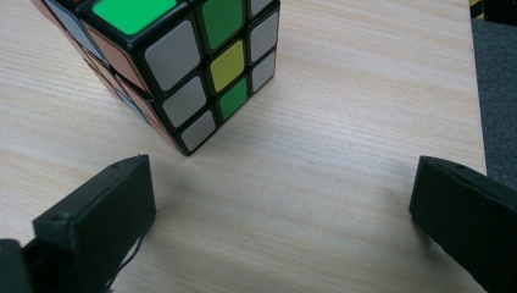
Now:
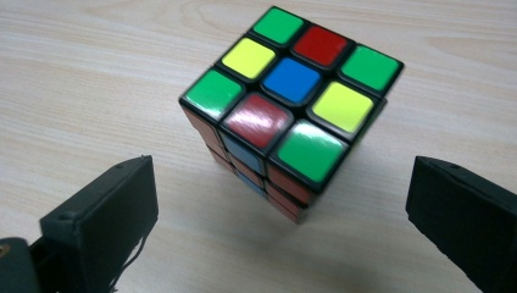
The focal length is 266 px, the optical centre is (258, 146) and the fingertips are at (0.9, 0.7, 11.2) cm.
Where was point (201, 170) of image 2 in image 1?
[96, 100]
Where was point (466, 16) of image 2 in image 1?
out of view
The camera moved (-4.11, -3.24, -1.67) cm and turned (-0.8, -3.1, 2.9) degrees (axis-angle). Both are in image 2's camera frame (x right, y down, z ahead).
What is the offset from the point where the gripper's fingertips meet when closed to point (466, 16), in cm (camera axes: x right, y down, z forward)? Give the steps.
In image 1: out of view, so can't triangulate
Depth by eye ≈ 17.0 cm
Right of the camera ≈ 13.5 cm
Down from the camera ≈ -8.4 cm
From the fingertips = (right, down, depth) - fingertips = (13.5, -8.4, 17.0) - (0.9, 0.7, 11.2) = (12.6, -9.1, 5.8) cm
Would closing now pinch that exact spot? no
